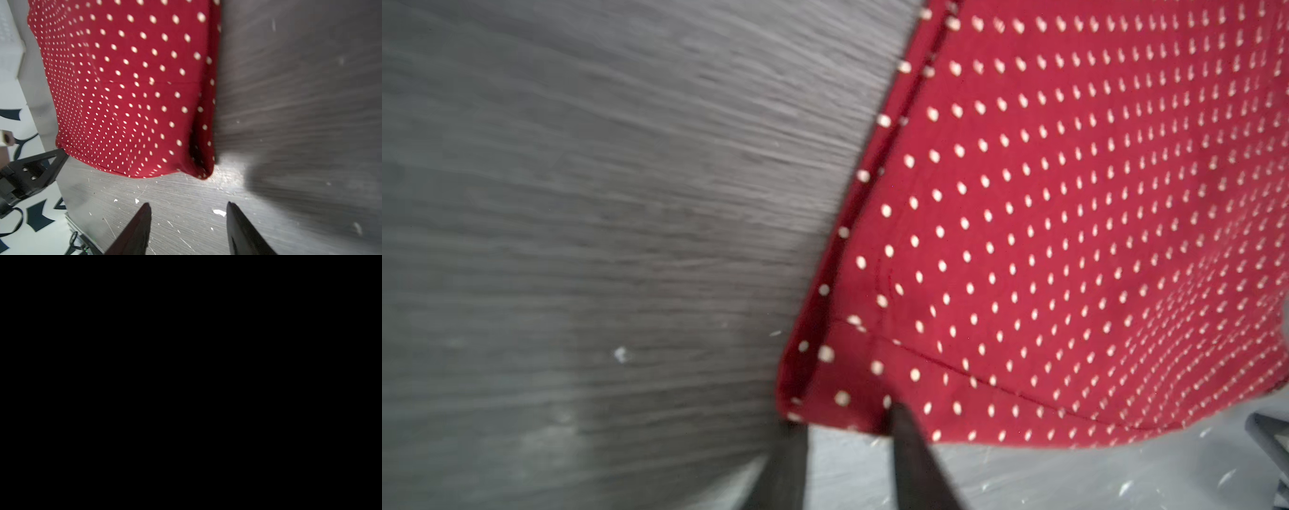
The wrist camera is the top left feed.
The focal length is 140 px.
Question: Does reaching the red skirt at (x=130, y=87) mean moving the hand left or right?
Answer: Left

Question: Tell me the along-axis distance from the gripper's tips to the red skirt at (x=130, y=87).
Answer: Approximately 5.8 cm

